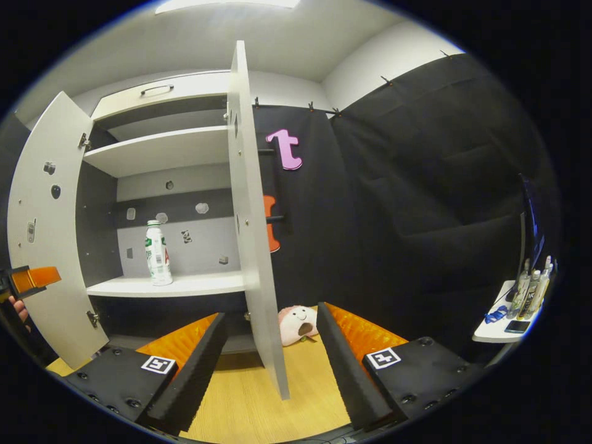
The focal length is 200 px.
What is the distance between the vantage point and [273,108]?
3.766ft

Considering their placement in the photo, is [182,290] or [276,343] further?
[182,290]

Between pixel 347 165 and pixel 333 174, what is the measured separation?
14.5 centimetres

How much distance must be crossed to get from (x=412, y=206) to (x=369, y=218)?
0.305m

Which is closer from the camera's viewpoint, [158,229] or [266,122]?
[158,229]

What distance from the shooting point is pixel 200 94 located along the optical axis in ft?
1.476

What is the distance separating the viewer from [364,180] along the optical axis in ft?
3.817

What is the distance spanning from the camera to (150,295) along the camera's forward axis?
368 millimetres

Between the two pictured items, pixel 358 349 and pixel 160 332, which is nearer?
pixel 358 349

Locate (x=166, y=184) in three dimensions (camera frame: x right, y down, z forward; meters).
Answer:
(-0.539, -0.188, 0.687)

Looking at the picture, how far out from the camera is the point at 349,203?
1.223 meters

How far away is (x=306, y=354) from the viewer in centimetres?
63.4

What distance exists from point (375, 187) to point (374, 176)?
2.85 inches

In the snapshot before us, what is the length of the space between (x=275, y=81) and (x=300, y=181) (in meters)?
1.704

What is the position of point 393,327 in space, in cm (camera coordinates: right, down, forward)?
(64.4, 72.8, 96.4)

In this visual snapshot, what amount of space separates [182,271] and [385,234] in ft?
3.506

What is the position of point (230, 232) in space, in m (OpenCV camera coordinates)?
(-0.272, 0.048, 0.788)

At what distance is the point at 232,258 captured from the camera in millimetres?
781

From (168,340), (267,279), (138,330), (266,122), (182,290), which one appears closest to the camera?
(168,340)

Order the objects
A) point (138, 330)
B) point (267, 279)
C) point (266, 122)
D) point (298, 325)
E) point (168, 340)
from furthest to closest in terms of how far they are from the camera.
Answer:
point (266, 122) > point (298, 325) > point (138, 330) > point (267, 279) > point (168, 340)

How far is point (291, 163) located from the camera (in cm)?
110.4

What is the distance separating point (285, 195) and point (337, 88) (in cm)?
183.3

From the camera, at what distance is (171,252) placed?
68.2 cm
